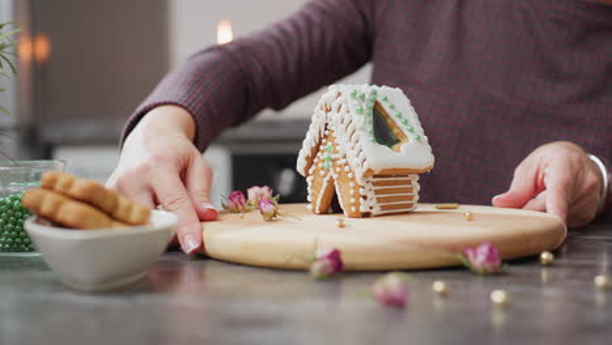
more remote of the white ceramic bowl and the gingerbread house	the gingerbread house
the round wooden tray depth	857 millimeters
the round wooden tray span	317 millimeters
